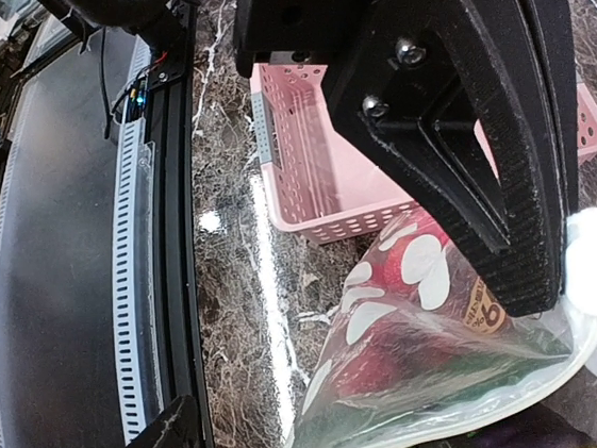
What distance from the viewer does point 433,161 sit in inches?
3.50

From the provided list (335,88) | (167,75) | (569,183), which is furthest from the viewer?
(167,75)

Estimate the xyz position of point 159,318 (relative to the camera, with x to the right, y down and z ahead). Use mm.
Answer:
(-157, 106, 381)

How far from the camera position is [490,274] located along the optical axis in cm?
7.4

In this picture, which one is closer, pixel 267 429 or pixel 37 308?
pixel 267 429

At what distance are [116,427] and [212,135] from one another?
381mm

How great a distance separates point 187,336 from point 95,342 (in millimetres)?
147

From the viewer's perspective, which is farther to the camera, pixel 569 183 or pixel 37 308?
pixel 37 308

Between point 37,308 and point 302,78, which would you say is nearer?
point 302,78

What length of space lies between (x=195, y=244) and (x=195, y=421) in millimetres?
314

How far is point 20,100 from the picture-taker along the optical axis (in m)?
0.679

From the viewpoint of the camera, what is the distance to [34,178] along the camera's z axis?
21.61 inches

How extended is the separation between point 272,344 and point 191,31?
494 mm

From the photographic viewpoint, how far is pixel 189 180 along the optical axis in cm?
42.5

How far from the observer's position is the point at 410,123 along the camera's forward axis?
9.6cm

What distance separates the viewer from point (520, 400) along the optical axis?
59 mm

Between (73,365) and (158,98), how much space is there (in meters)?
0.397

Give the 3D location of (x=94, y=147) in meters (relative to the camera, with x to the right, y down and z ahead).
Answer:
(-0.322, -0.122, 0.506)

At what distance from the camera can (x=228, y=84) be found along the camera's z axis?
1.495ft

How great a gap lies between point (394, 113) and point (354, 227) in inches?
8.74

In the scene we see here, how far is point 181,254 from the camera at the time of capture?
15.64 inches

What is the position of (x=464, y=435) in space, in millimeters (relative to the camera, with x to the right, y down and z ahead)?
(39, 49, 69)

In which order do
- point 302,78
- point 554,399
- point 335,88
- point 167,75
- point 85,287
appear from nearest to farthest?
1. point 335,88
2. point 554,399
3. point 302,78
4. point 85,287
5. point 167,75
